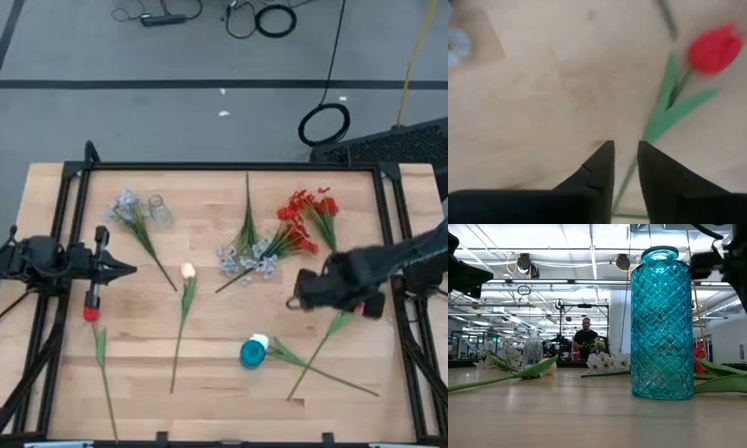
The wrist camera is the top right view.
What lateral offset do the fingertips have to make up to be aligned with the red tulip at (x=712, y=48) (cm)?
8.9 cm to the right
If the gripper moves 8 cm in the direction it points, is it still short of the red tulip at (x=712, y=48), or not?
yes
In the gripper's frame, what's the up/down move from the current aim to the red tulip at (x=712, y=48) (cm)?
4.7 cm up
